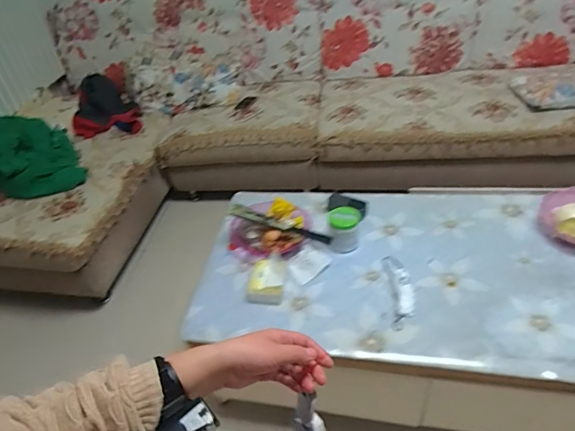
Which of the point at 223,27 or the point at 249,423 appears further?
the point at 223,27

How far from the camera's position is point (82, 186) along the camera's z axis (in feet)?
5.243

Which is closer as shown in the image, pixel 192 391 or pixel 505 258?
pixel 192 391

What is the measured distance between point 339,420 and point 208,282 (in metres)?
0.546

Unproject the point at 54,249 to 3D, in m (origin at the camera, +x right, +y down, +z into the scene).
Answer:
(-0.807, 0.119, 1.404)

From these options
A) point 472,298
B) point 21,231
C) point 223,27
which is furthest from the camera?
point 223,27

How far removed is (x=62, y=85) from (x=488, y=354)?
2316 mm

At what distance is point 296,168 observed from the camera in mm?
1955

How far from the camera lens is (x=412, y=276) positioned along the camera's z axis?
1.199m

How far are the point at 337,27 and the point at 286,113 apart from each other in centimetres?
61.9

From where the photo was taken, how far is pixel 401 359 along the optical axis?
3.367 feet

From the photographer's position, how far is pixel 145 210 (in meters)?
1.869

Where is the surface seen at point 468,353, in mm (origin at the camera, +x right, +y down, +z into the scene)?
(424, 325, 1021)

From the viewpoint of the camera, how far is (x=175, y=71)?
2.099 metres

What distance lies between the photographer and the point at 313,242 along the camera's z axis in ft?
4.120

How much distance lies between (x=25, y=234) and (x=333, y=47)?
5.549 ft

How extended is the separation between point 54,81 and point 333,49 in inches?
58.86

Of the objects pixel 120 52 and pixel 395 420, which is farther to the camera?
pixel 120 52

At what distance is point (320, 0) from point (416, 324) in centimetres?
176.5

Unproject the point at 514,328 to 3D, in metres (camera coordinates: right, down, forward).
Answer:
(0.546, 0.274, 1.060)

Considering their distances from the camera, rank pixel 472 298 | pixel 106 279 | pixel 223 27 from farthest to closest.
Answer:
pixel 223 27, pixel 106 279, pixel 472 298

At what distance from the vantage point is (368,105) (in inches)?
76.82

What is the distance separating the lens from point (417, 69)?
2192 mm
